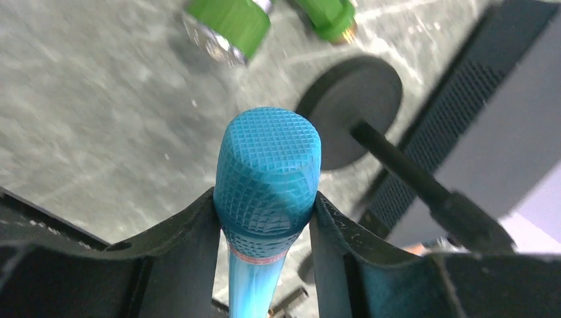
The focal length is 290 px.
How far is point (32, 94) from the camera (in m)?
0.141
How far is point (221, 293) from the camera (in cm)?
36.3
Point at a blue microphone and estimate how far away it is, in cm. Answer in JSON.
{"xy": [269, 157], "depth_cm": 9.5}
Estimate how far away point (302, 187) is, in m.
0.102
